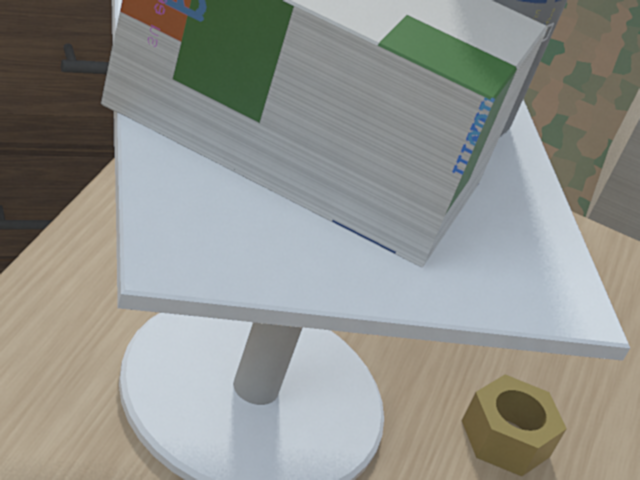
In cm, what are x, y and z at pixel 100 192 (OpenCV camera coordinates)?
(-11.2, -2.4, 65.4)

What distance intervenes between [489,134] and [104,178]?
0.292m

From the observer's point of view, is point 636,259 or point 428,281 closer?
point 428,281

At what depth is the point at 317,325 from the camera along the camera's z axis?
403 millimetres

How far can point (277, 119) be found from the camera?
1.390 ft

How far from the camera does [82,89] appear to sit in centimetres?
117.4

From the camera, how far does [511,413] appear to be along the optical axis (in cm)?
60.4

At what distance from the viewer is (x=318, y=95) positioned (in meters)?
0.412

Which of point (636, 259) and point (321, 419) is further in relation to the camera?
point (636, 259)

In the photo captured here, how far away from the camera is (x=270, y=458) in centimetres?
53.9

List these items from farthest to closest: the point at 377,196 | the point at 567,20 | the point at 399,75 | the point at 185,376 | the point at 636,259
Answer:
the point at 567,20 > the point at 636,259 > the point at 185,376 > the point at 377,196 > the point at 399,75

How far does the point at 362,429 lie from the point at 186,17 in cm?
22.4

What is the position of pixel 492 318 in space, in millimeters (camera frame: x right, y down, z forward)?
(56, 26, 421)

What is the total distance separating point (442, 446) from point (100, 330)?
164 millimetres

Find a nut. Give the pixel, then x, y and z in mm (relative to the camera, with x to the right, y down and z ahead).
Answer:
(520, 412), at (94, 81, 602)

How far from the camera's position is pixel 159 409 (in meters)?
0.543

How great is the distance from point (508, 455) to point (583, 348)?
0.161 m

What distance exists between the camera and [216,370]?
0.570 meters
